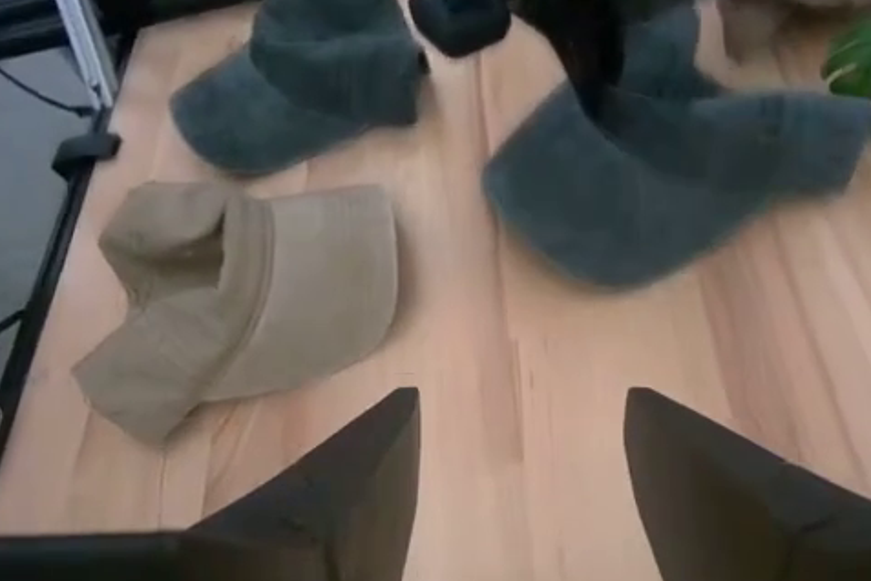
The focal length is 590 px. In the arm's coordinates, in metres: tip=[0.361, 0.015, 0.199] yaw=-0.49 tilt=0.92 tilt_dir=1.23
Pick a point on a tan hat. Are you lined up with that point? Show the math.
Tan hat: at (260, 278)
Going straight down, the gripper lands at: (578, 570)
Error right in the image ≈ -0.166 m
Error up in the image ≈ 0.153 m
Image right, in the arm's axes = (cos(yaw), sin(yaw)) = (cos(-0.49), sin(-0.49)) = (0.882, -0.471)
Image up, in the arm's axes = (-sin(yaw), cos(yaw)) = (0.471, 0.882)
Move = error right × image right + error up × image up = -0.166 × (0.882, -0.471) + 0.153 × (0.471, 0.882) = (-0.074, 0.213) m
Target = tip + move = (0.361, 0.015) + (-0.074, 0.213) = (0.287, 0.228) m
Distance to move = √((-0.074)² + 0.213²) = 0.225 m
Lined up (within 0.02 m)? 0.225 ≥ 0.02, so no
